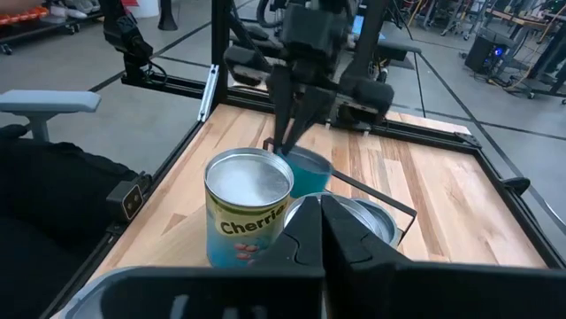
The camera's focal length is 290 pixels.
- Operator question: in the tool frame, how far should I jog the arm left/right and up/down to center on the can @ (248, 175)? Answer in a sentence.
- The in-plane displacement from the gripper axis to the can @ (248, 175) amounts to 42 millimetres to the left and 33 millimetres down.
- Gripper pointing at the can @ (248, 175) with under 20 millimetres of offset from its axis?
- no
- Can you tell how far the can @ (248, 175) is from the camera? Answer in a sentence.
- From the lens, the can @ (248, 175) is about 223 millimetres away.
